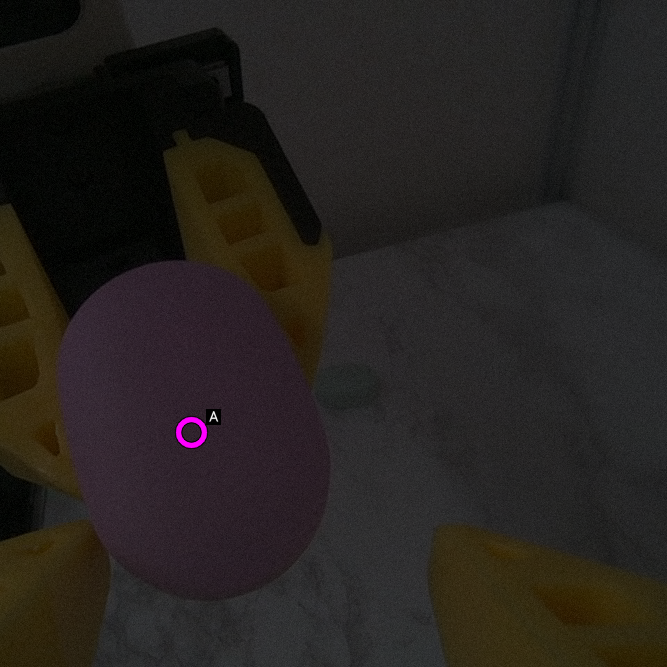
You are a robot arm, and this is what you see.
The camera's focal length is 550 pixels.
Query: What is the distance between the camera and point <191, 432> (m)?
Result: 0.083
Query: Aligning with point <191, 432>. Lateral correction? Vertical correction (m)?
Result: left: 0.013, up: 0.023
